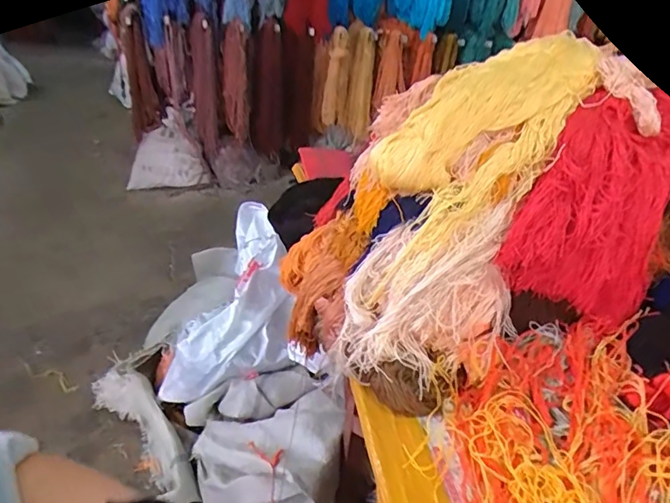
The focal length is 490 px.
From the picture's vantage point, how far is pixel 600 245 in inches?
20.99

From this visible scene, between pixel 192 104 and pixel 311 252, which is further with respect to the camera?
pixel 192 104

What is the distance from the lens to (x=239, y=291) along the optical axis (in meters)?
1.215

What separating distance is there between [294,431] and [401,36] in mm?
1921

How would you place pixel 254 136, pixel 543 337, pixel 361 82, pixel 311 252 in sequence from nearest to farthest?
1. pixel 543 337
2. pixel 311 252
3. pixel 361 82
4. pixel 254 136

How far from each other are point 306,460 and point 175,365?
483mm

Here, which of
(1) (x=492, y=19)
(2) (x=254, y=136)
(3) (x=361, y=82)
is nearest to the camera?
(1) (x=492, y=19)

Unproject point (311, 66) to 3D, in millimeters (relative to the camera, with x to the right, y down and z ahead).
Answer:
(-119, -926, 2439)

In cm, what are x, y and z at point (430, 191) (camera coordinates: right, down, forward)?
(11.2, -7.1, 57.4)

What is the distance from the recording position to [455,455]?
0.538 m

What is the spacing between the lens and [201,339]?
3.761 feet

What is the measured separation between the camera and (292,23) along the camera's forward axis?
2.166 m

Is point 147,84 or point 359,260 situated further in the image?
point 147,84

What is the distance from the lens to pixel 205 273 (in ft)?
5.639

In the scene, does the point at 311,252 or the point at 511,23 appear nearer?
the point at 311,252

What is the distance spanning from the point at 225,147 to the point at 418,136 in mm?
2196

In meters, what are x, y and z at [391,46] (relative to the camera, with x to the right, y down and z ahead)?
(0.265, -0.961, 2.282)

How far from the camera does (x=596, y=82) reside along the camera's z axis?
0.576 meters

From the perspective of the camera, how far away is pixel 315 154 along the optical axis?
135.0 centimetres

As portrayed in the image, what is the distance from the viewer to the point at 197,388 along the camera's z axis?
1140mm

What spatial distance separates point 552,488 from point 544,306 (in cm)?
20.6

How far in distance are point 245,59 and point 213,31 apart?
19.9 cm

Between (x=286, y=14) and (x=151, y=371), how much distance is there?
156.7 cm
